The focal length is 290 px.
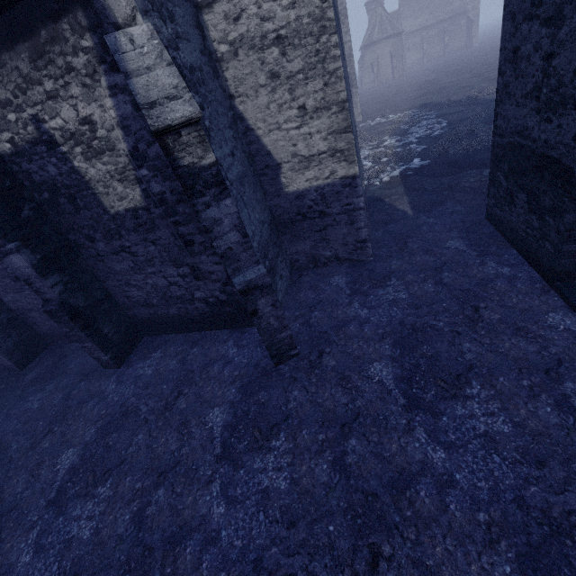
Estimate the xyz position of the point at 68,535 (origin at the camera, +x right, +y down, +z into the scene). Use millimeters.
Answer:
(-3594, 4051, 4723)

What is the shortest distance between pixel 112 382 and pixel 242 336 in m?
3.62

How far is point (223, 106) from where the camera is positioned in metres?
6.21

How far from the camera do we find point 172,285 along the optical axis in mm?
7289

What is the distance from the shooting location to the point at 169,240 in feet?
21.1

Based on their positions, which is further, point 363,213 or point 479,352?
point 363,213

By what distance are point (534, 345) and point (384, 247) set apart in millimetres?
4704

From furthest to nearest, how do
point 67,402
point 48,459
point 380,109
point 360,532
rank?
point 380,109 > point 67,402 > point 48,459 > point 360,532

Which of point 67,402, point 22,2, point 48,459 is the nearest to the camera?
point 22,2

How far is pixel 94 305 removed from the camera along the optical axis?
295 inches

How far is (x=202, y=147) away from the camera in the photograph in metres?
4.06

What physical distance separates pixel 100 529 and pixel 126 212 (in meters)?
5.75

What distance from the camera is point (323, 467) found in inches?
173

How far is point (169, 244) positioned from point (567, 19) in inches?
305

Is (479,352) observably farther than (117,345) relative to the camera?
No

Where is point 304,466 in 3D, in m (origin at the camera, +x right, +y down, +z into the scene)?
(0.26, 2.78, 4.49)

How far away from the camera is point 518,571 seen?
3.03 m

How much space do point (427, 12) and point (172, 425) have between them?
91.4m

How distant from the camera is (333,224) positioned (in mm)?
8078

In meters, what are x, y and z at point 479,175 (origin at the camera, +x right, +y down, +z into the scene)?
(7.30, -4.31, 11.00)

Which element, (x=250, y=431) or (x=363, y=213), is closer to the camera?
(x=250, y=431)

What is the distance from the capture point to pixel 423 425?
14.6 feet

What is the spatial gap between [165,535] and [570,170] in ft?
28.0
